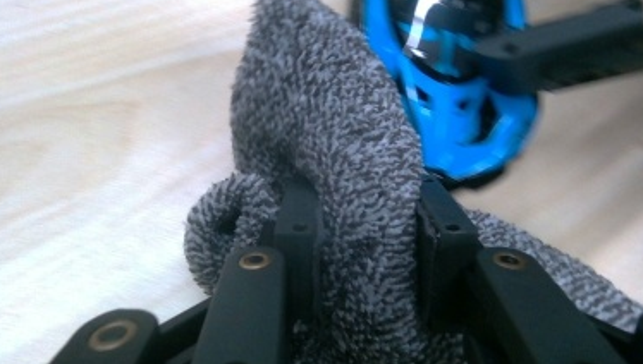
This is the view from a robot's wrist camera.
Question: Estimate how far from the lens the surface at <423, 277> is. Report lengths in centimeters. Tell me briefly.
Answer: The distance between the lens and the surface at <423, 277> is 7.0 cm.

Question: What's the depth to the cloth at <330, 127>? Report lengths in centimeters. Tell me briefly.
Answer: From the lens, the cloth at <330, 127> is about 7.5 cm away.

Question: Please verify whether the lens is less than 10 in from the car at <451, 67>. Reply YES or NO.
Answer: YES

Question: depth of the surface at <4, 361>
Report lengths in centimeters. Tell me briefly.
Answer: The surface at <4, 361> sits 9.6 cm from the camera.

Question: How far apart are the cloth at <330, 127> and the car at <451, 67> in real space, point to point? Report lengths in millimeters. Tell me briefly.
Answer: Measured point to point, the cloth at <330, 127> and the car at <451, 67> are 64 mm apart.

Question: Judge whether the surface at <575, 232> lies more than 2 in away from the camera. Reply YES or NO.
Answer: YES

